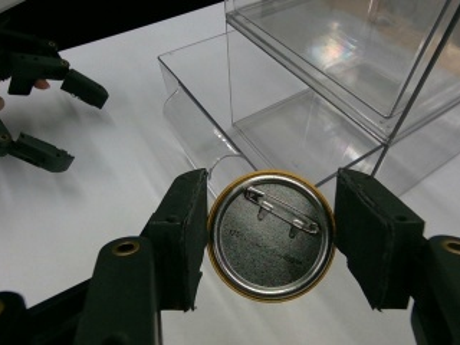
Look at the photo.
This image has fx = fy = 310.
Q1. Is the round metal-backed pin badge small enough across to fit a 2 cm opening?
Options: Yes | No
A1. No

